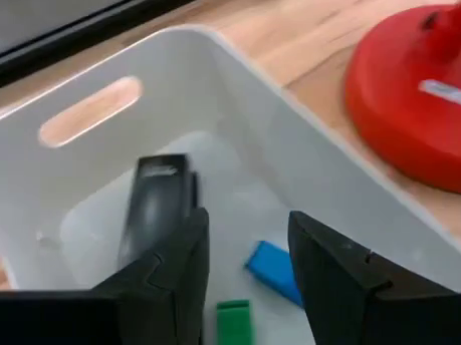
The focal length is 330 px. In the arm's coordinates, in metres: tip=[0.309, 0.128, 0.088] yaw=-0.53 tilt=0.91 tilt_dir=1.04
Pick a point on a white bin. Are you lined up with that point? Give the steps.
White bin: at (15, 154)
Spot straight below the gripper: (239, 279)
Gap right in the image ≈ -0.104 m
Gap up in the image ≈ 0.042 m
Image right, in the arm's axes = (cos(yaw), sin(yaw)) = (cos(-0.53), sin(-0.53)) = (0.863, -0.506)
Image up, in the arm's axes = (-sin(yaw), cos(yaw)) = (0.506, 0.863)
Move = gap right × image right + gap up × image up = -0.104 × (0.863, -0.506) + 0.042 × (0.506, 0.863) = (-0.069, 0.089) m
New position = tip + move = (0.309, 0.128) + (-0.069, 0.089) = (0.240, 0.217) m
Length of the move = √((-0.069)² + 0.089²) = 0.113 m
Lined up (within 0.02 m)? 0.113 ≥ 0.02, so no
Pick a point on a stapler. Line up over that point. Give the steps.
Stapler: at (157, 200)
Spot straight below the gripper: (239, 279)
Gap right in the image ≈ -0.041 m
Gap up in the image ≈ 0.030 m
Image right, in the arm's axes = (cos(yaw), sin(yaw)) = (cos(-0.53), sin(-0.53)) = (0.863, -0.506)
Image up, in the arm's axes = (-sin(yaw), cos(yaw)) = (0.506, 0.863)
Move = gap right × image right + gap up × image up = -0.041 × (0.863, -0.506) + 0.030 × (0.506, 0.863) = (-0.020, 0.047) m
New position = tip + move = (0.309, 0.128) + (-0.020, 0.047) = (0.289, 0.175) m
Length of the move = √((-0.020)² + 0.047²) = 0.051 m
Lined up before the move (within 0.02 m)? 0.051 ≥ 0.02, so no
